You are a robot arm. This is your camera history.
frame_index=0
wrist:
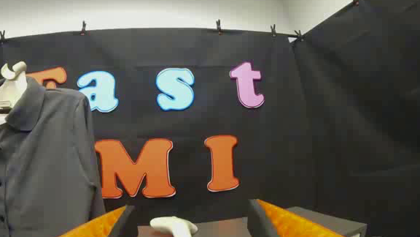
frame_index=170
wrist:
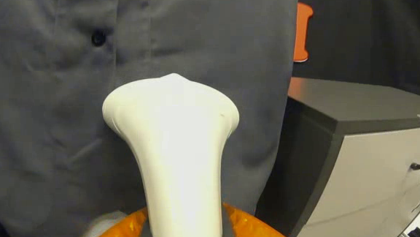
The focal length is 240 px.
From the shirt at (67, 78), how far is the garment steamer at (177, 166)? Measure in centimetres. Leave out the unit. 18.9
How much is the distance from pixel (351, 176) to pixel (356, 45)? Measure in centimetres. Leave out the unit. 124.1
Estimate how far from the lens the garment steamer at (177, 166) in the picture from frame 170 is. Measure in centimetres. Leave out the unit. 12.0
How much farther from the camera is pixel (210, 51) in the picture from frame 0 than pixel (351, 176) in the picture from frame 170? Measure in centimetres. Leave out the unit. 113.9
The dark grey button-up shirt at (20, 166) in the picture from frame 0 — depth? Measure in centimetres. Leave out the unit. 37.9
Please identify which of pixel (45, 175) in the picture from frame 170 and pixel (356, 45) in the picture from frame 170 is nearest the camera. pixel (45, 175) in the picture from frame 170
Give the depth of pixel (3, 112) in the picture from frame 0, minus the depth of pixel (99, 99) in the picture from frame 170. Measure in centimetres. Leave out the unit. 17.6
